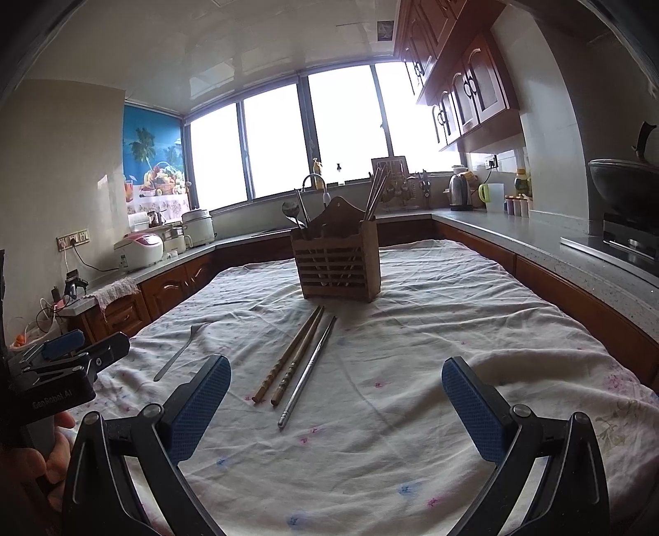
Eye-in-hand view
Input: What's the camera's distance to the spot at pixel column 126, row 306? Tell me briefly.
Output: Roughly 0.86 m.
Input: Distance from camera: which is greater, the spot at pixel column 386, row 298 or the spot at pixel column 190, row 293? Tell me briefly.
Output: I think the spot at pixel column 190, row 293.
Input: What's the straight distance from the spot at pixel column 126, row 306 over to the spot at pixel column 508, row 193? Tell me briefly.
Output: It comes to 2.16 m.
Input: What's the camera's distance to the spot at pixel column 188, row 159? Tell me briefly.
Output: I'd estimate 2.12 m.
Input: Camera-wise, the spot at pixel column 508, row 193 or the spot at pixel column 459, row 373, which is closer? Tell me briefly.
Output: Looks like the spot at pixel column 459, row 373.
